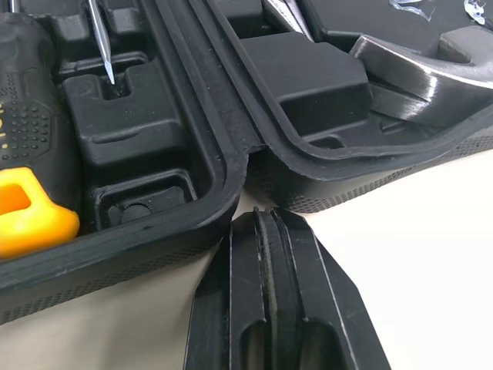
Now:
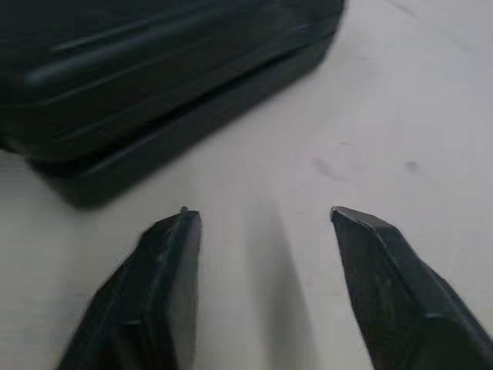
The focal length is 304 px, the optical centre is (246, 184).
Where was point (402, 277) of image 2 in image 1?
on the gripper
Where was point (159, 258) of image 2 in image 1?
on the gripper
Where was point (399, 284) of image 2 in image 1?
on the gripper
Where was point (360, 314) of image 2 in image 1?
on the gripper
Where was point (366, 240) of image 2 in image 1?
on the gripper
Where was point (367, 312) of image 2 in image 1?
on the gripper
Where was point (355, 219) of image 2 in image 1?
on the gripper
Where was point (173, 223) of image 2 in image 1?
on the gripper
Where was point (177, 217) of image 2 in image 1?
on the gripper
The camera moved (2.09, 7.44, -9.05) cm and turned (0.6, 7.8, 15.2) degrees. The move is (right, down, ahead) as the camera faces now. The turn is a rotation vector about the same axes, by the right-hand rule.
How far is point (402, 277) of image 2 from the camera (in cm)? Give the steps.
Match in image 1: it moves with the camera, so can't triangulate
Depth ≈ 6.0 cm
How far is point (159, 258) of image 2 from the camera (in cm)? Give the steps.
Match in image 1: it moves with the camera, so can't triangulate
Depth ≈ 6.4 cm
